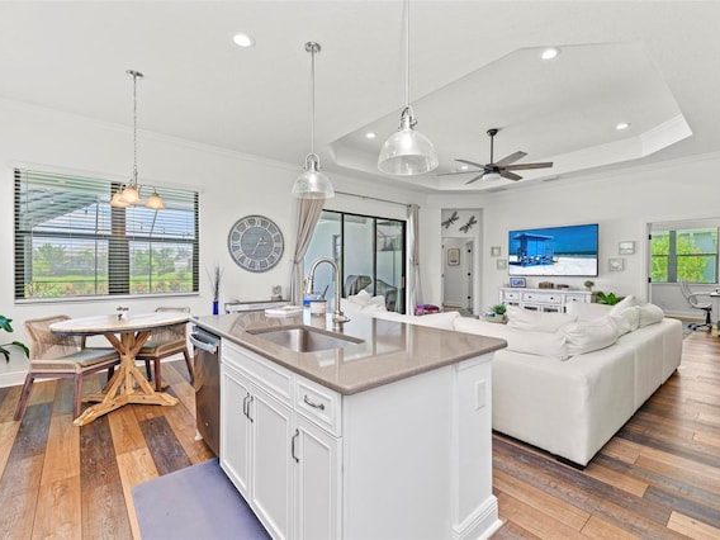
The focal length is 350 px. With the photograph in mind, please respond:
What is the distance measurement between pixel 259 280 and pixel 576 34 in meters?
4.59

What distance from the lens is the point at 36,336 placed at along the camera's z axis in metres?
3.06

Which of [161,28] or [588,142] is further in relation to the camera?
[588,142]

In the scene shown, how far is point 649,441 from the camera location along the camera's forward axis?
2.40 metres

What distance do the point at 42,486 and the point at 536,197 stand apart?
304 inches

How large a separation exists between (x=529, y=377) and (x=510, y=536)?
3.16ft

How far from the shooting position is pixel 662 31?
2239 mm

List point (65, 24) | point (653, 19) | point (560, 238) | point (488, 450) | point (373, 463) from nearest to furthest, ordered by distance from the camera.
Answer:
point (373, 463), point (488, 450), point (653, 19), point (65, 24), point (560, 238)

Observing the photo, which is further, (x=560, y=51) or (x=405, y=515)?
(x=560, y=51)

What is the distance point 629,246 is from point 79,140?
7.95m

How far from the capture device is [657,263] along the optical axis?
8.49 m

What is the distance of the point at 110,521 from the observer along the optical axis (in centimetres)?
181

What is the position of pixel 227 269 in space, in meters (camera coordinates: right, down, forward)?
(-1.85, -0.01, 5.05)

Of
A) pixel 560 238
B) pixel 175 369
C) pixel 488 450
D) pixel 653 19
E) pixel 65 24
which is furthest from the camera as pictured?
pixel 560 238

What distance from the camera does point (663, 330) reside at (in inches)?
130

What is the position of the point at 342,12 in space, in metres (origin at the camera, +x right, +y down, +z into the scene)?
(-0.10, -1.63, 2.23)

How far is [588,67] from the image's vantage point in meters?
3.08

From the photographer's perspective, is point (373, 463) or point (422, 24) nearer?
point (373, 463)

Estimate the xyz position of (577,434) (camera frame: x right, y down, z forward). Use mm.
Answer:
(1332, 1003, 2071)

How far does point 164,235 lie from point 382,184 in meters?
3.87

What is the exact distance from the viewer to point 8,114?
373cm

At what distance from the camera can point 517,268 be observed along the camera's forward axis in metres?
7.15

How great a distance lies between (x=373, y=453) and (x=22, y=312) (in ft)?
14.4
